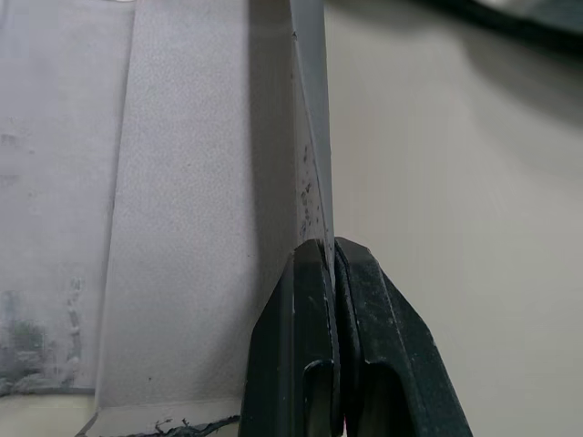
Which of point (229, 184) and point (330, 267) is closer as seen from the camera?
point (330, 267)

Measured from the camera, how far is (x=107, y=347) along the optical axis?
0.094m

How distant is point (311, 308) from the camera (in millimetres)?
66

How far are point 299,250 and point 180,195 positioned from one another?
51 millimetres

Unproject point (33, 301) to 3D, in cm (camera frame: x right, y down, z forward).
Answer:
(-7.1, 2.2, 9.8)

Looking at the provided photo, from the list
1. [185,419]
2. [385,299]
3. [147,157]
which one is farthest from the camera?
[147,157]

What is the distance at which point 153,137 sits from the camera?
0.367ft

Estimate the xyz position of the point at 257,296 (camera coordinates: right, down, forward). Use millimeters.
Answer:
(-9, 21, 99)

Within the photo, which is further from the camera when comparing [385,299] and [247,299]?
[247,299]

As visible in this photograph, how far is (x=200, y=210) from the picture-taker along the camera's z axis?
112mm

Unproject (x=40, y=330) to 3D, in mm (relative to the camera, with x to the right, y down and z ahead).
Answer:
(-67, 29, 95)

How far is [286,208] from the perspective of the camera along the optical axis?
108mm

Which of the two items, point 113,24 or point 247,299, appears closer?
point 247,299

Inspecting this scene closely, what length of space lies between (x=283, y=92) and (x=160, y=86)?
0.135 ft

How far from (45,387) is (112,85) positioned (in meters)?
0.093

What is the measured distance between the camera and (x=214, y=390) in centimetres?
9.1

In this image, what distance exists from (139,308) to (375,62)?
0.348ft

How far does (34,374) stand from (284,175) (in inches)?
3.40

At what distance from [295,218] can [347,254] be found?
32 millimetres

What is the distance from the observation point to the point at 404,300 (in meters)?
0.067

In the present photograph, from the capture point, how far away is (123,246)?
10.6 cm

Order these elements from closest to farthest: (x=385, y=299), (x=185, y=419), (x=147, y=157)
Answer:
(x=385, y=299) < (x=185, y=419) < (x=147, y=157)

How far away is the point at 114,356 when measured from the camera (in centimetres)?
9.4
